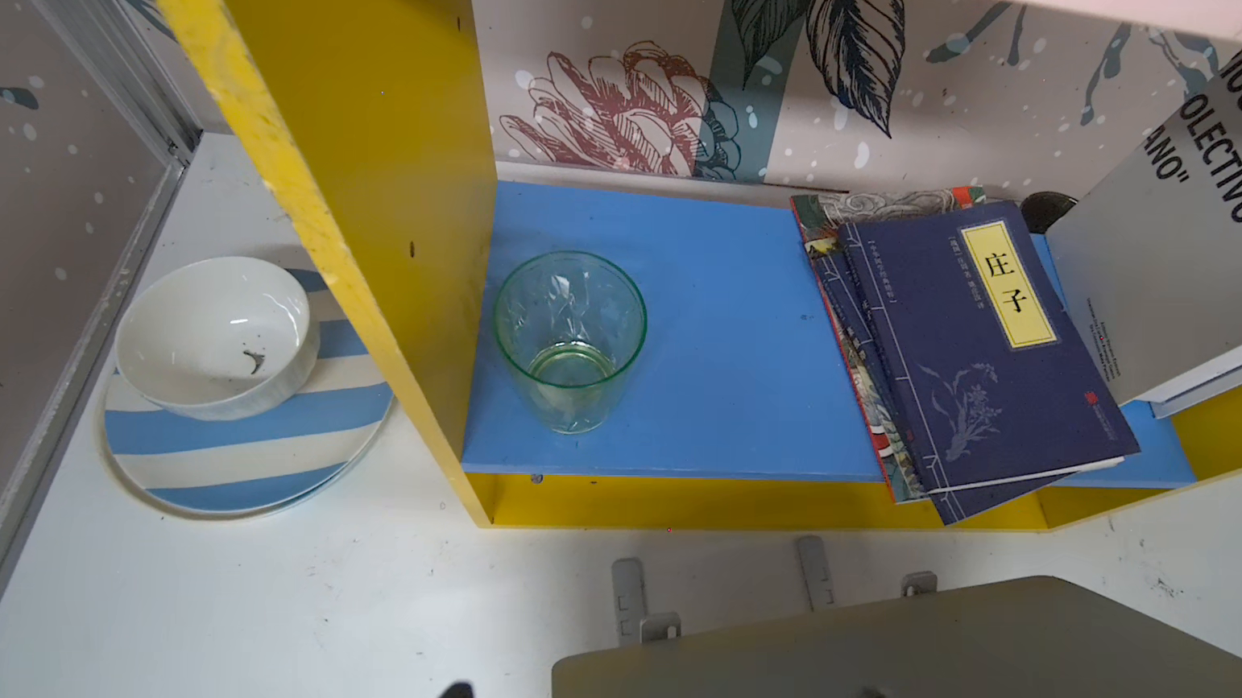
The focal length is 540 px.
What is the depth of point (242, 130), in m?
0.118
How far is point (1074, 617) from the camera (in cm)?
28.8
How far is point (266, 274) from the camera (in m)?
0.412
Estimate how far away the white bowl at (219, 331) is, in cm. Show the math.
Real size ~ 12.1 cm
Edges: (191, 264), (242, 417)
Size in pixels = sqrt((242 - 191)**2 + (417 - 264)**2) = 161 px
Distance from the camera = focal length * real size / size in pixels = 540 * 12.1 / 161 = 40.6 cm
